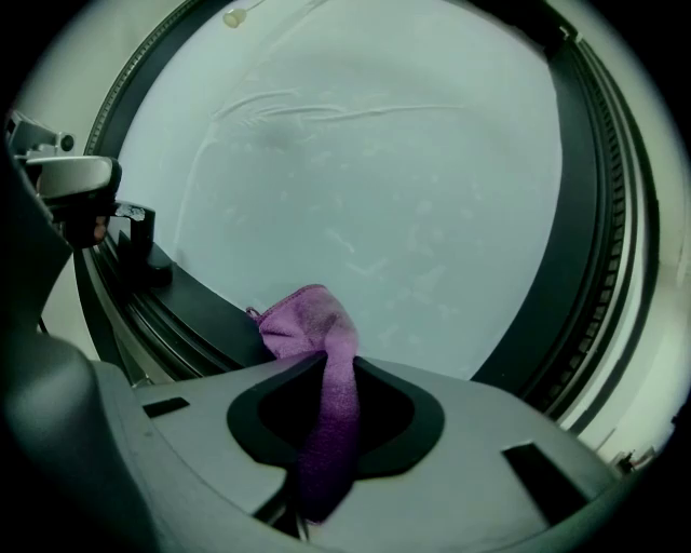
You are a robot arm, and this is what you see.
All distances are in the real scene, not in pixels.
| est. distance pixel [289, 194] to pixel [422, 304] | 145 mm |
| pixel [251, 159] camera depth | 116 mm |
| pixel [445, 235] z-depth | 119 mm |
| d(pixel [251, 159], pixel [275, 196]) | 47 mm |
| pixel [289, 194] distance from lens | 122 mm |
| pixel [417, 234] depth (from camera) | 121 mm |
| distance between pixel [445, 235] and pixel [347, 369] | 124 mm |
